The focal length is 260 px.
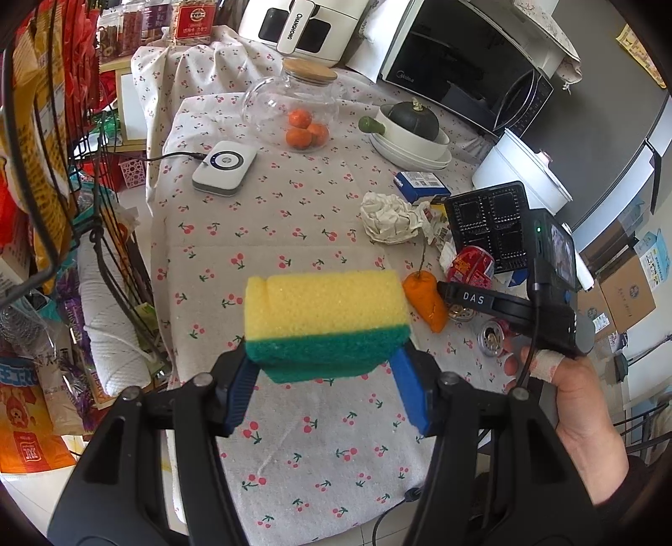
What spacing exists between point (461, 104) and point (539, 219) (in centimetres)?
45.3

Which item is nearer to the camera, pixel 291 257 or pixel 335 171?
pixel 291 257

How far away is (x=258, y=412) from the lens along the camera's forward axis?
167 millimetres

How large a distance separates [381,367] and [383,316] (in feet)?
0.502

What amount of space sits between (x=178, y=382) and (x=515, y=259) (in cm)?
40.0

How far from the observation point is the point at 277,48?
1.074ft

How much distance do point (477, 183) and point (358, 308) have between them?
0.570 metres

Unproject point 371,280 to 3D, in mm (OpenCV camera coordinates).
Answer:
(18, 6, 99)

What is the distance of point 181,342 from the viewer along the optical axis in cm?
17.6

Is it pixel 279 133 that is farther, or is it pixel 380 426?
pixel 279 133

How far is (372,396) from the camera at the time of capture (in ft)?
0.664

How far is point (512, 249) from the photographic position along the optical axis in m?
0.277

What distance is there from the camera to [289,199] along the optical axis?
302mm

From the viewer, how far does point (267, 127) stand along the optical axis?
0.337 metres

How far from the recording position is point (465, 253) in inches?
10.91

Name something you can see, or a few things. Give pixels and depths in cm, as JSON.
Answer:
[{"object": "yellow-green sponge", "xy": [326, 325], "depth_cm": 8.8}]

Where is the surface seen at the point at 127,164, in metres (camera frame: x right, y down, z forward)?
(-0.559, -0.284, 0.530)

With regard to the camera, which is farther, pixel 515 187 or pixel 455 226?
pixel 455 226
